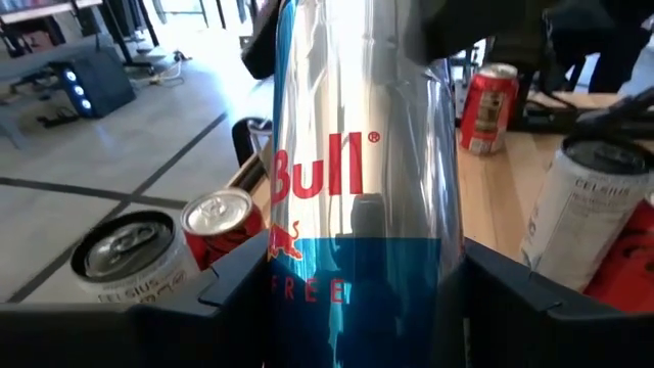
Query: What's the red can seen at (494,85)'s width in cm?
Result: 6.5 centimetres.
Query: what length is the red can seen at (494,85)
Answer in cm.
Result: 13.0 centimetres.
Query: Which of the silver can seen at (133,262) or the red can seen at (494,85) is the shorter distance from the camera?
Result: The silver can.
